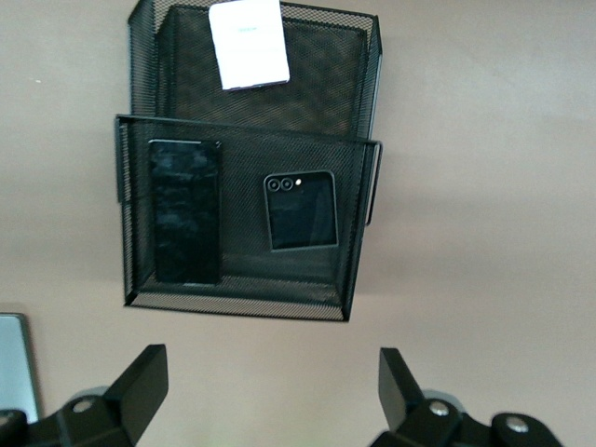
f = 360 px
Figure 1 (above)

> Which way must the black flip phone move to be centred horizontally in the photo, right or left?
right
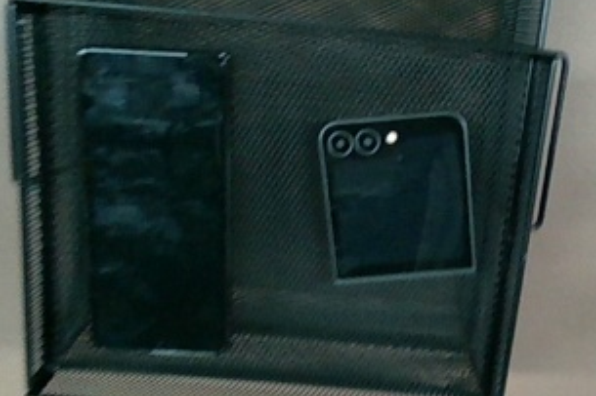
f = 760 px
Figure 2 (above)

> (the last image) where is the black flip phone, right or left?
left
